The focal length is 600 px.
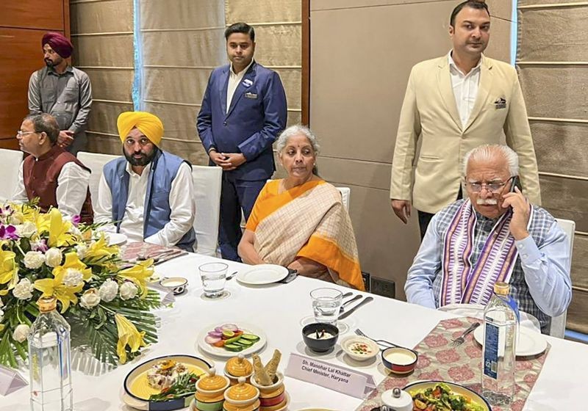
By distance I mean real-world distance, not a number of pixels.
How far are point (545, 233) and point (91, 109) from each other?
465 cm

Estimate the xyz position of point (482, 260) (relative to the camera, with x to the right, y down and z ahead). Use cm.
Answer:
(60, 18, 193)

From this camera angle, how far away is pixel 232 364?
1174 millimetres

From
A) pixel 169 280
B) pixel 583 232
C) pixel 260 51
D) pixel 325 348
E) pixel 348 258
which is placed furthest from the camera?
pixel 260 51

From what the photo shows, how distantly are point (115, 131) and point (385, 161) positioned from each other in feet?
9.47

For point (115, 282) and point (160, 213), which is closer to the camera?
point (115, 282)

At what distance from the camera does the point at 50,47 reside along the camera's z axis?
4949 millimetres

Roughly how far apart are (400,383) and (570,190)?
7.79ft

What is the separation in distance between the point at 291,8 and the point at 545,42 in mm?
1677

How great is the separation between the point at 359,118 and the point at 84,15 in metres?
3.23

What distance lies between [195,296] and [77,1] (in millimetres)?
4627

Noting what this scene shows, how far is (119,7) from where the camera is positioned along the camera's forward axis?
5176 millimetres

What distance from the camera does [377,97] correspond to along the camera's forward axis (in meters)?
3.49

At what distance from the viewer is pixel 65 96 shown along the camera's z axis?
5070 mm

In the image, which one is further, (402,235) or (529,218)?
(402,235)

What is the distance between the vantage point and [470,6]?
8.75 feet

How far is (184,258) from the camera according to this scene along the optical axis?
7.13ft

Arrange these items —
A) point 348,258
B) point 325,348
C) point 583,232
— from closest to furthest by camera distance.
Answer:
point 325,348 < point 348,258 < point 583,232

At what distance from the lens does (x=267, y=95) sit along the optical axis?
139 inches

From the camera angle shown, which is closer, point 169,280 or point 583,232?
point 169,280

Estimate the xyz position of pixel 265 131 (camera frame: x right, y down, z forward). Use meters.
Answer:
(-0.16, -0.43, 3.52)

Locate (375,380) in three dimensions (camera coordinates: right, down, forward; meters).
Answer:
(0.17, 0.37, 1.29)

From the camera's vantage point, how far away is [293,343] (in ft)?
4.83
